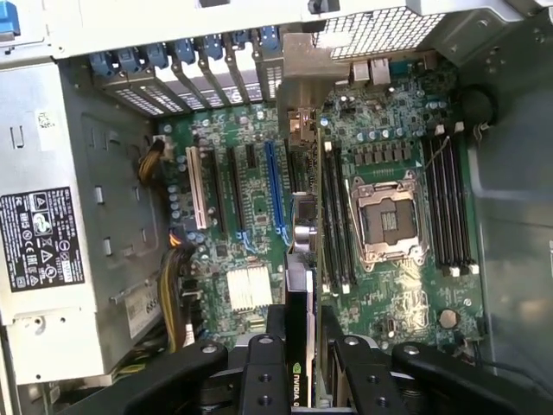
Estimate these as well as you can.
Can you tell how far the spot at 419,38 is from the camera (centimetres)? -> 29.8 centimetres
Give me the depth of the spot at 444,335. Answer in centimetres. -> 36.8 centimetres
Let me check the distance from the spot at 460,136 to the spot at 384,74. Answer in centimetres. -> 10.8 centimetres
